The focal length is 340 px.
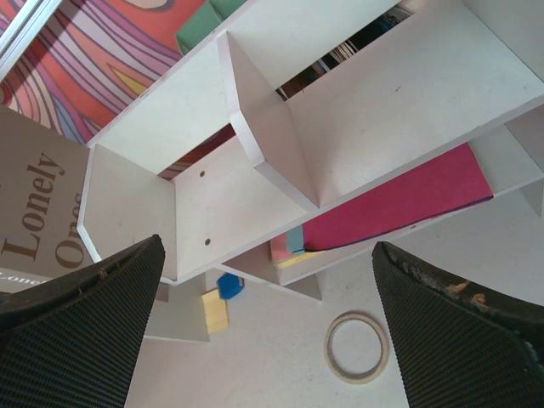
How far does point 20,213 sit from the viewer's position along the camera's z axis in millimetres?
276

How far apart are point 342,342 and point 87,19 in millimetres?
633

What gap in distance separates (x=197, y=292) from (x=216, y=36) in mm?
501

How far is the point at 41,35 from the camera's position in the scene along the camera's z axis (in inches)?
20.49

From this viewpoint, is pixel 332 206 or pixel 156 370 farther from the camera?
pixel 156 370

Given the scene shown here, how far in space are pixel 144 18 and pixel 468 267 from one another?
62.2 cm

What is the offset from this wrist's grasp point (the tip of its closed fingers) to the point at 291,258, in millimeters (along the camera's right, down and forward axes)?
(29, 49, 290)

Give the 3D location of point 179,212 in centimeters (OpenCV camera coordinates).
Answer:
(-11.2, 0.7, 41.4)

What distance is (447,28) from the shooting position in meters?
0.288

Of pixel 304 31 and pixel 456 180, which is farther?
pixel 456 180

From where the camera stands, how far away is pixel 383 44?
32.3cm

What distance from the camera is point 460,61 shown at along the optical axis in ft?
0.887

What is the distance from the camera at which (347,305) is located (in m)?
0.506

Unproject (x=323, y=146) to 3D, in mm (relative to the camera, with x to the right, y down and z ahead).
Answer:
(50, -58, 321)

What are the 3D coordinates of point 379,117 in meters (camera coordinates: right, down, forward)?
(0.095, -0.079, 0.296)

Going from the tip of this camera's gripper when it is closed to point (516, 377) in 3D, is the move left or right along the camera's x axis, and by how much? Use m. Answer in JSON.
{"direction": "right", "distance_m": 0.049}

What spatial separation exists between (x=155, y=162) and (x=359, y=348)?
37.2cm

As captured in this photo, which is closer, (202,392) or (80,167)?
(80,167)

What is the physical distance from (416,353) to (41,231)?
0.986 ft

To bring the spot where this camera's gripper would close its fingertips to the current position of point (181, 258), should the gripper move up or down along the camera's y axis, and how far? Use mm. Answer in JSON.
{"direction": "down", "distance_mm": 40}

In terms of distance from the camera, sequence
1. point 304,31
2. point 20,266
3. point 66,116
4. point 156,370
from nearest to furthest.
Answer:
point 20,266 → point 304,31 → point 66,116 → point 156,370

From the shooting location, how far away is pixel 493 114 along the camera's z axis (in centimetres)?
24.1

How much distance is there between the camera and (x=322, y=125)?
1.085ft

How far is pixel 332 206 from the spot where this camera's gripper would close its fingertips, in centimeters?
16.1

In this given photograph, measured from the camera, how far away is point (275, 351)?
1.792ft

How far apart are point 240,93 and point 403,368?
0.675ft

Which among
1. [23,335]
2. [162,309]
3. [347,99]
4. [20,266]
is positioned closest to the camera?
[23,335]
